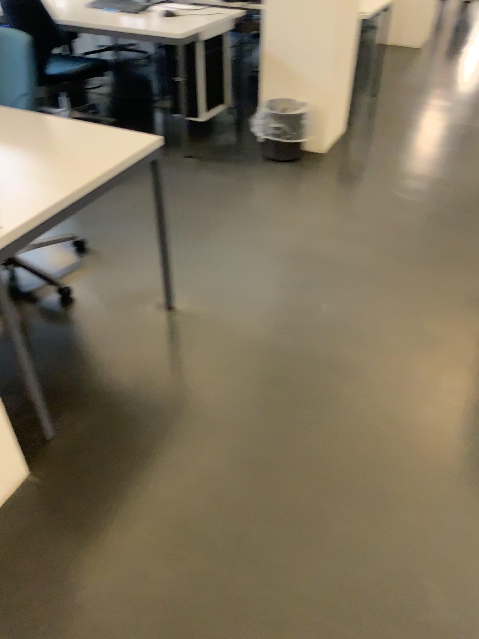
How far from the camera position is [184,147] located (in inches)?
145

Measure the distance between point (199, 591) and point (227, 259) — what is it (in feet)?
5.11

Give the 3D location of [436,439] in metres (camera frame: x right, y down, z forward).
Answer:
(0.65, 0.42, 1.75)

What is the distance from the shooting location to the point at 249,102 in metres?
4.07

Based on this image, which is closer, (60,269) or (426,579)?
(426,579)

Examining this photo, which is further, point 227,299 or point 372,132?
point 372,132

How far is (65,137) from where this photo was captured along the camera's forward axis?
1.86 meters

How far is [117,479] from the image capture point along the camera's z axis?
162cm

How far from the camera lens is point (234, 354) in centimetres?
206

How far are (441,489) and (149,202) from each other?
2.17 meters

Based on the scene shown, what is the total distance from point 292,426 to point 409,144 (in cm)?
268

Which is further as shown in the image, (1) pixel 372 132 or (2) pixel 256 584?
(1) pixel 372 132

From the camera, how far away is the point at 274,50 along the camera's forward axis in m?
3.33

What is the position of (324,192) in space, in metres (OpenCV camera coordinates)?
(0.51, -0.71, 3.14)

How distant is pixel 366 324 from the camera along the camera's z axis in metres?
2.21

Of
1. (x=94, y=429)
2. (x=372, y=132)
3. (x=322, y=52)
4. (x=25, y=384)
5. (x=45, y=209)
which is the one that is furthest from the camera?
(x=372, y=132)

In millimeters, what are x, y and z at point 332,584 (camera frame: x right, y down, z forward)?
(242, 703, 1381)

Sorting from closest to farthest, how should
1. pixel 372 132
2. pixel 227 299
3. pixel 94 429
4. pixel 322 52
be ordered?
pixel 94 429 → pixel 227 299 → pixel 322 52 → pixel 372 132

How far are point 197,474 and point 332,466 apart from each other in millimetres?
420

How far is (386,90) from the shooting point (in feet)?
15.4

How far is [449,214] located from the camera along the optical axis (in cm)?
295

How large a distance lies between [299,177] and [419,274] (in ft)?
3.74

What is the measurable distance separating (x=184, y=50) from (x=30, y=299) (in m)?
2.00
